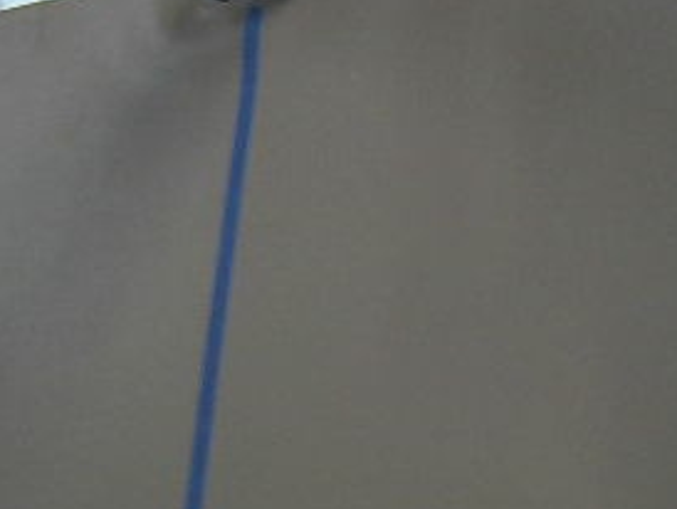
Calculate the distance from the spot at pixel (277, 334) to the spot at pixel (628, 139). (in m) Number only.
0.190

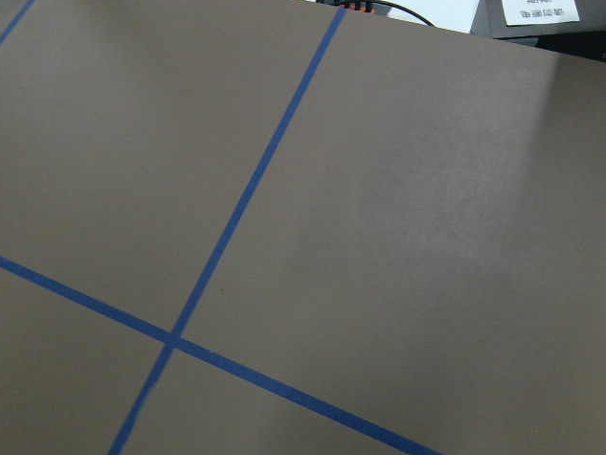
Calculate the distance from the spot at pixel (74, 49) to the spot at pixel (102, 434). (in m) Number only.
0.430

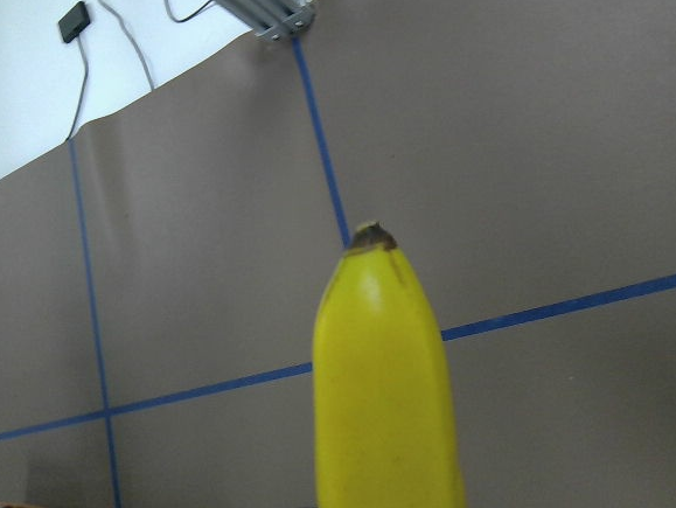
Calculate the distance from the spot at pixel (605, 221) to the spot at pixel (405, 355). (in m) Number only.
0.379

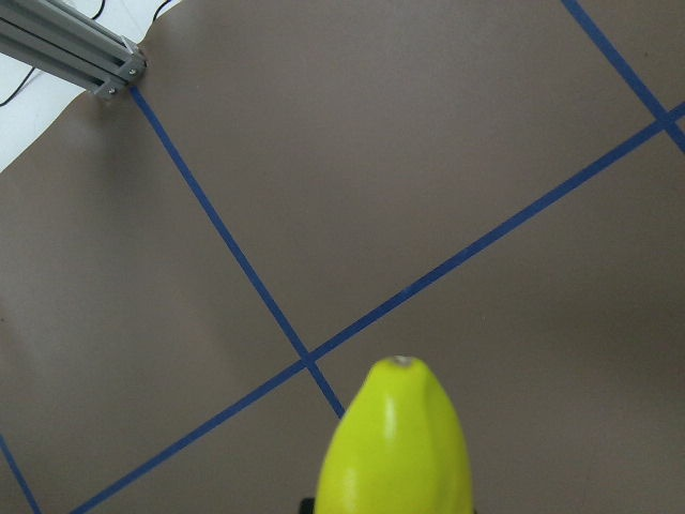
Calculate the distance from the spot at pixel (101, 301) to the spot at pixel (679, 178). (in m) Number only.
0.598

